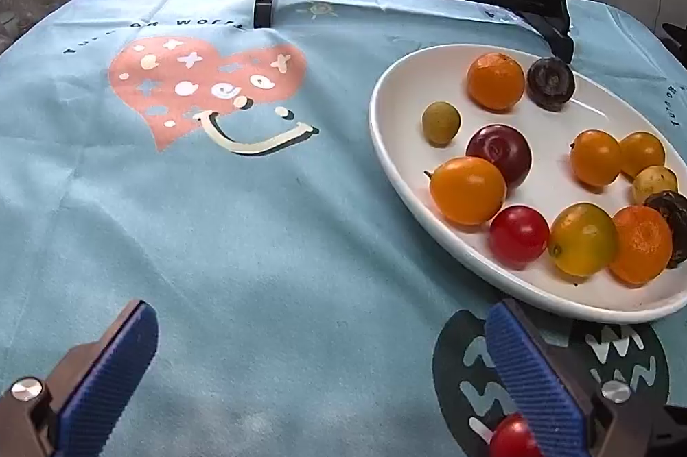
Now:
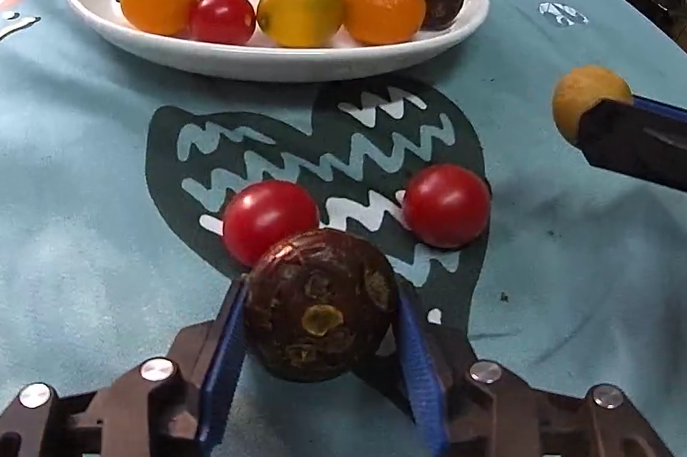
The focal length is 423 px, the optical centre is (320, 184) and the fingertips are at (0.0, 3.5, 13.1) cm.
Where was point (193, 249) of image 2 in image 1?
[460, 446]
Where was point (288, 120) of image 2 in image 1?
[549, 344]
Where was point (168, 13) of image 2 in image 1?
[476, 212]
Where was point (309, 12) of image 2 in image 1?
[592, 251]
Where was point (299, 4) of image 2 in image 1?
[587, 242]
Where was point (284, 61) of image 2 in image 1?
[568, 303]
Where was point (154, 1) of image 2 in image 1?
[466, 196]
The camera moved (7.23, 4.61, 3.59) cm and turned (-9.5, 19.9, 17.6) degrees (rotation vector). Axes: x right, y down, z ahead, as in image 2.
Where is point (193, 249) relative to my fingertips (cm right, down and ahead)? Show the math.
In image 1: (460, 446)
Lens distortion: too large to triangulate
Depth by eye ~ 13.6 cm
Right of the camera ~ -4.3 cm
Down from the camera ~ 2.2 cm
From the fingertips = (right, down, depth) - fingertips = (-4.3, 2.2, 13.6) - (0.0, 3.5, 13.1) = (-4.3, -1.3, 0.5) cm
Between the fingers? maybe
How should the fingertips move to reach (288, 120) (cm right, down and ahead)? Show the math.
In image 1: (549, 344)
Lens distortion: too large to triangulate
Depth by eye ~ 17.5 cm
Right of the camera = (x - centre x) * depth / focal length = (288 - 320) * 17.5 / 423 = -1.3 cm
Down from the camera = (y - centre y) * depth / focal length = (120 - 184) * 17.5 / 423 = -2.6 cm
From the fingertips = (right, down, depth) - fingertips = (-1.3, -2.6, 17.5) - (0.0, 3.5, 13.1) = (-1.3, -6.1, 4.4) cm
Between the fingers? no
